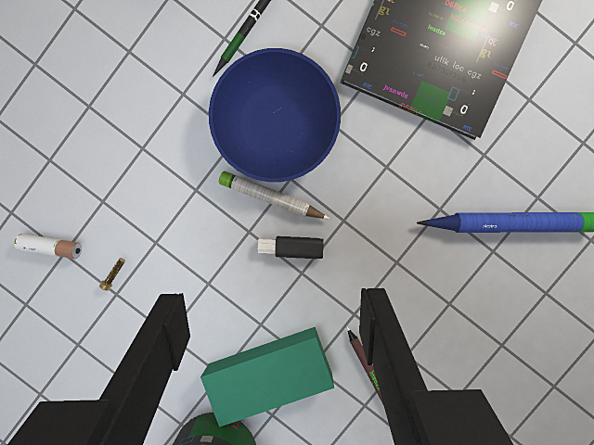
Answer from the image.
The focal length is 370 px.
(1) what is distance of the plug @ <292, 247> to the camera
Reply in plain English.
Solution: I'd say 30.5 cm.
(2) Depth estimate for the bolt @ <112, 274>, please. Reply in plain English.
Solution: Approximately 31.6 cm.
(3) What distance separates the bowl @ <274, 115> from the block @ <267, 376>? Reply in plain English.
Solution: Just about 21.6 cm.
